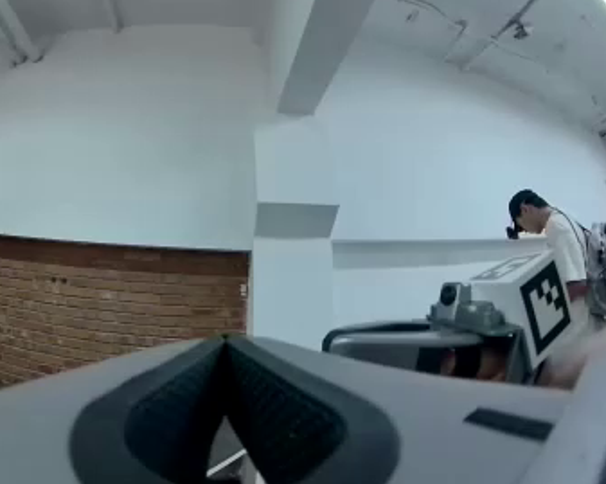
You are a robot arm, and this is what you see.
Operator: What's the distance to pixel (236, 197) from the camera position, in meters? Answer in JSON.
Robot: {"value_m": 1.408}
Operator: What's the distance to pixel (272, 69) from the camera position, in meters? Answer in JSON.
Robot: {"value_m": 1.354}
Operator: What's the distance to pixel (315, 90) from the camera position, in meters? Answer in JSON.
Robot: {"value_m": 1.229}
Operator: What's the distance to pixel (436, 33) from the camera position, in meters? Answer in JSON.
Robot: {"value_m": 1.919}
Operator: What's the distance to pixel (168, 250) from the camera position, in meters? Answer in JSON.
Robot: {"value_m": 1.374}
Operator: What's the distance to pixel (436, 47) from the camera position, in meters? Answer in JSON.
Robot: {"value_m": 2.072}
